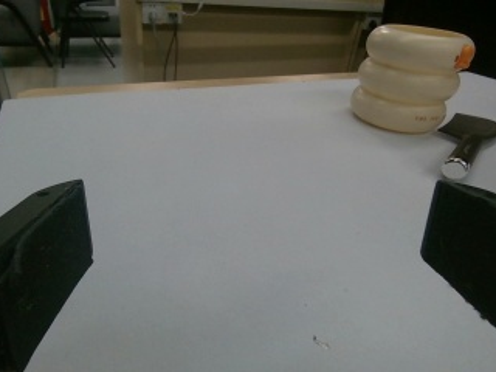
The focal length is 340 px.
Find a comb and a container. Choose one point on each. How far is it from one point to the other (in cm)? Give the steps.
Comb: pixel (467, 138), depth ≈ 33.7 cm
Container: pixel (413, 79), depth ≈ 33.9 cm
Offset across the image ≈ 8.1 cm
Depth offset = 33.9 - 33.7 = 0.2 cm
Total distance = √(offset across the image² + depth offset²) = √(8.1² + 0.2²) = 8.1 cm
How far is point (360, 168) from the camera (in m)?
0.296
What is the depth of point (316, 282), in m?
0.182
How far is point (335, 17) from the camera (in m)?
1.623
